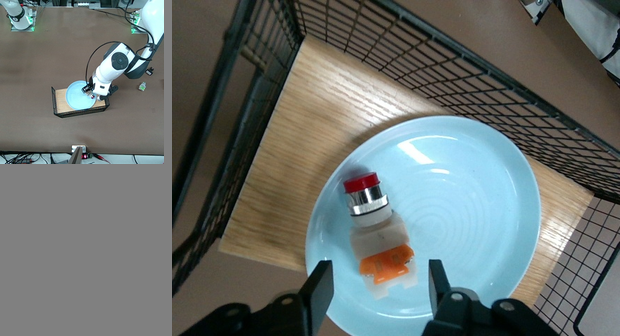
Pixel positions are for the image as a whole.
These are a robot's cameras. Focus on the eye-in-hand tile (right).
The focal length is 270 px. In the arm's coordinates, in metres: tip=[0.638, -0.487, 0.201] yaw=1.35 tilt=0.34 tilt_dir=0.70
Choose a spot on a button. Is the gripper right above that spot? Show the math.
Button: pixel (375, 235)
Spot straight below the gripper: (378, 264)
Error right in the image: about 0.001 m
Error up in the image: about 0.019 m
Image right, in the arm's axes = (cos(yaw), sin(yaw)) = (cos(1.35), sin(1.35)) = (0.219, 0.976)
Image up, in the arm's axes = (-sin(yaw), cos(yaw)) = (-0.976, 0.219)
Move = error right * image right + error up * image up = 0.001 * (0.219, 0.976) + 0.019 * (-0.976, 0.219) = (-0.018, 0.005) m
New position = tip + move = (0.638, -0.487) + (-0.018, 0.005) = (0.620, -0.482) m
Distance to move = sqrt((-0.018)^2 + 0.005^2) = 0.019 m
Lined up (within 0.02 m)? 0.019 < 0.02, so yes
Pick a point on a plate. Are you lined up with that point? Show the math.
Plate: pixel (473, 203)
Spot straight below the gripper: (378, 264)
Error right in the image: about 0.088 m
Error up in the image: about 0.016 m
Image right, in the arm's axes = (cos(yaw), sin(yaw)) = (cos(1.35), sin(1.35)) = (0.219, 0.976)
Image up, in the arm's axes = (-sin(yaw), cos(yaw)) = (-0.976, 0.219)
Move = error right * image right + error up * image up = 0.088 * (0.219, 0.976) + 0.016 * (-0.976, 0.219) = (0.004, 0.089) m
New position = tip + move = (0.638, -0.487) + (0.004, 0.089) = (0.642, -0.398) m
Distance to move = sqrt(0.004^2 + 0.089^2) = 0.089 m
Lined up (within 0.02 m)? 0.089 >= 0.02, so no
